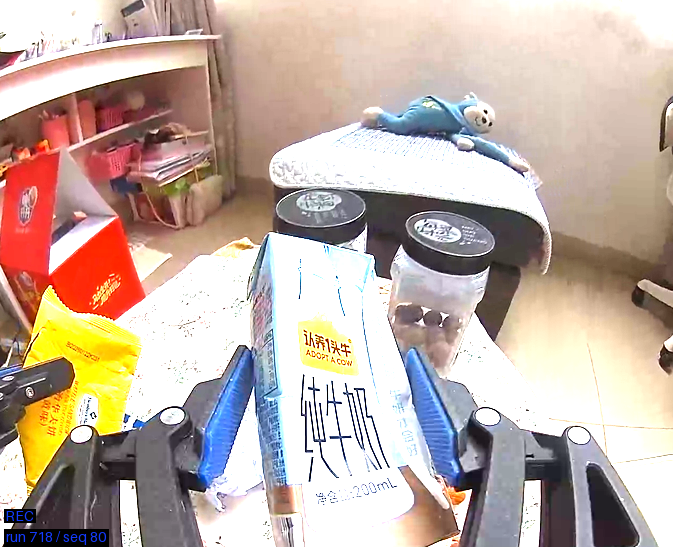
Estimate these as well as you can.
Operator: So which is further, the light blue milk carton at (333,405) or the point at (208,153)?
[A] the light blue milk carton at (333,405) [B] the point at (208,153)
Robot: [B]
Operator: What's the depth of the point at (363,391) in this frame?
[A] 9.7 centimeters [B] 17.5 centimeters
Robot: [A]
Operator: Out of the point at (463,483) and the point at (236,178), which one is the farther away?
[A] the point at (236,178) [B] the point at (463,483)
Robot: [A]
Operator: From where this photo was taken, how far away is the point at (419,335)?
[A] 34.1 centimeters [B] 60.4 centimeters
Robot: [A]
